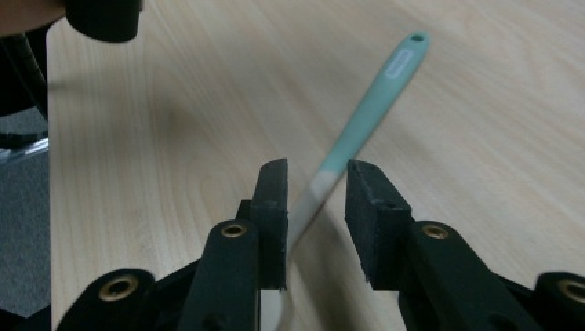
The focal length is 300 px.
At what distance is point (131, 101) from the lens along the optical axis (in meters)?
0.172

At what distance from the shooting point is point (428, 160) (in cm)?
13.0

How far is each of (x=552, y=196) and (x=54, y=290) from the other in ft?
0.649

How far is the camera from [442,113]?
14.3cm

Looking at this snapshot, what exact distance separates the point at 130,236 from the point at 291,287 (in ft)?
0.235

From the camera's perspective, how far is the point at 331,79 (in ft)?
0.535

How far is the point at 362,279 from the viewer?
107mm

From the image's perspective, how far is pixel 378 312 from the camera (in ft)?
0.331

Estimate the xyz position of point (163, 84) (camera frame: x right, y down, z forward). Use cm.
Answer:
(-7.6, -4.7, 17.6)

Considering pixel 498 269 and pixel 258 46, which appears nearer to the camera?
pixel 498 269

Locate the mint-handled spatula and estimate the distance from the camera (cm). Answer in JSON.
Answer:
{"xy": [366, 120], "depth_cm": 13.7}

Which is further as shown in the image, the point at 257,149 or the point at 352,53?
the point at 352,53

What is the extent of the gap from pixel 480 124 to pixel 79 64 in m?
0.241

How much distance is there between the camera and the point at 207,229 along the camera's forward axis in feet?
0.406

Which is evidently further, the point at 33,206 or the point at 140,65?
the point at 33,206

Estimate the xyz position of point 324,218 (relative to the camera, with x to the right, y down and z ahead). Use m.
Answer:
(0.013, 0.022, 0.121)

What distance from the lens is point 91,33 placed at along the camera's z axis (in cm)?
11.3

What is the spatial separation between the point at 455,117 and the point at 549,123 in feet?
0.128
